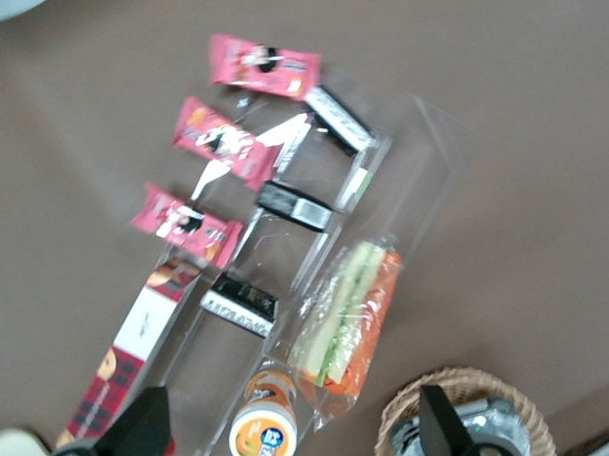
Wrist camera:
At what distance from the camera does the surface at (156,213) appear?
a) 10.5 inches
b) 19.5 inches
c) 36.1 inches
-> b
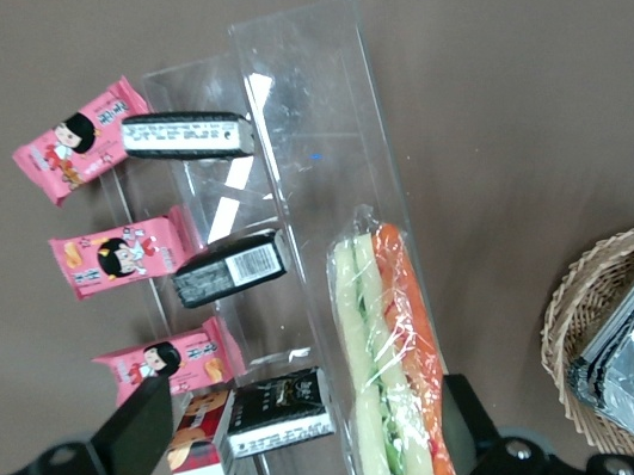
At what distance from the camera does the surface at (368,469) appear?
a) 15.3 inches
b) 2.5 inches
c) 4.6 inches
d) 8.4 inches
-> d
